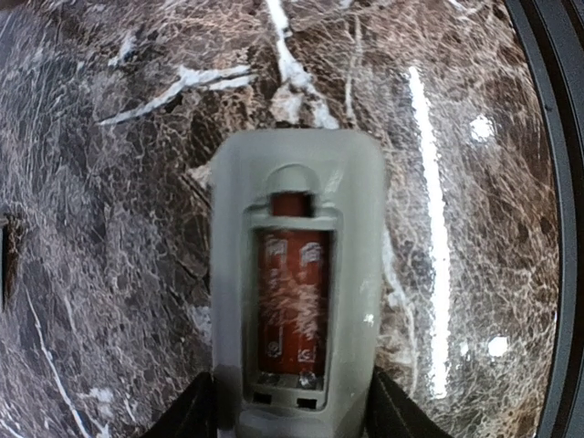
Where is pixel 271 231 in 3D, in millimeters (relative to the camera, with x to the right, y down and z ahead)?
(-3, 3, 84)

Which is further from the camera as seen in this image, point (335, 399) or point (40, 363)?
point (40, 363)

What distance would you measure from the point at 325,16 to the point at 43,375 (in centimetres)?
22.2

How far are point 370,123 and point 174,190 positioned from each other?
0.236ft

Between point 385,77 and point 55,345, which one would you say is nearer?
point 385,77

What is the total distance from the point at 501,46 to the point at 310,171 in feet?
0.313

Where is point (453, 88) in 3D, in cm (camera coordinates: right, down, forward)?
(5.9, -4.6, 9.2)

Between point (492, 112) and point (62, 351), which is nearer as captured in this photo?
point (492, 112)

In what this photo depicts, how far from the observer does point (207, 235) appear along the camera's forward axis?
0.348 feet

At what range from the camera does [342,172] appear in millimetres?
78

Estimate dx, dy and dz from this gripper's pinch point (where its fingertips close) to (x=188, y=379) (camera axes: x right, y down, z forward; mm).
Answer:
(-39, 7, 14)

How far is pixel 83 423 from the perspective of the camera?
117 millimetres

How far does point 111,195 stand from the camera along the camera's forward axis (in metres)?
0.114

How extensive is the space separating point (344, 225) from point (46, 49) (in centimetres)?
19.3

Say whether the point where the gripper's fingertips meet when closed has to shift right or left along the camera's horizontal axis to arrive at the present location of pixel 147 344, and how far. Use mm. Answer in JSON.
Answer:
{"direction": "left", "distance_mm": 57}

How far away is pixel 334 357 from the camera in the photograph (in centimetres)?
7.6

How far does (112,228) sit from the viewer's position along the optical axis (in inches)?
4.47

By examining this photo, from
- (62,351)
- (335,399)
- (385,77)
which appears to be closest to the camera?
(335,399)

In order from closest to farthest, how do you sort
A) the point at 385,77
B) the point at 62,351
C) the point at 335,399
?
the point at 335,399, the point at 385,77, the point at 62,351

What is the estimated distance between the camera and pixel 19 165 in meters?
0.128

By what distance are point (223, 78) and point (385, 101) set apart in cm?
5.9

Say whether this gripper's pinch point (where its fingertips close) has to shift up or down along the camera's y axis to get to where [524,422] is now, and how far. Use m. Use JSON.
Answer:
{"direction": "down", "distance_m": 0.028}

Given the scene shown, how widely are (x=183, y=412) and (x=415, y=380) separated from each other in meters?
0.076

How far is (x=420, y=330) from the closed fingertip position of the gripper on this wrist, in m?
0.046

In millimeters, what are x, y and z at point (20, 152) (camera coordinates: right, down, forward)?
(-146, -37, 128)

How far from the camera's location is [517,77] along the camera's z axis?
8.7cm

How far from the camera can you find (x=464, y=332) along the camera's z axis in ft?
0.294
